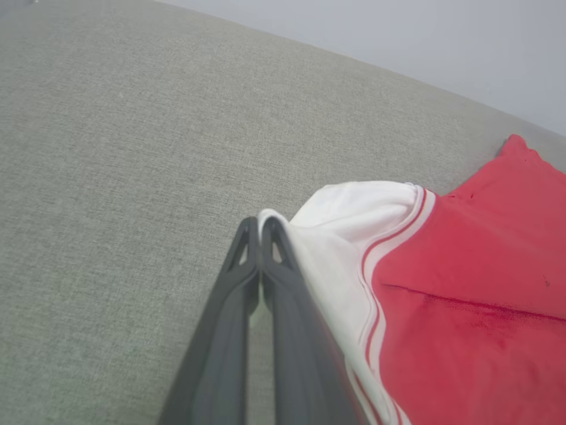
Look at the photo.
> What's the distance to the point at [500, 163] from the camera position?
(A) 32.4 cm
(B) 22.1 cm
A
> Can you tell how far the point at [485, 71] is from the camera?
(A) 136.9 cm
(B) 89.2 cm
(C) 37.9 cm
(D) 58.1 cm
D
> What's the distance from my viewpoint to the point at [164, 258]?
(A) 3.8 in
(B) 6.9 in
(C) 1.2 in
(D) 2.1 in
B
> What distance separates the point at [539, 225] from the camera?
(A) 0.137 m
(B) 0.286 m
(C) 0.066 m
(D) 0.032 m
B
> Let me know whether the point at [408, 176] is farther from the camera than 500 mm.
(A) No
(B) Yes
A
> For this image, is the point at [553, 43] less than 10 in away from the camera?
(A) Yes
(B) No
B
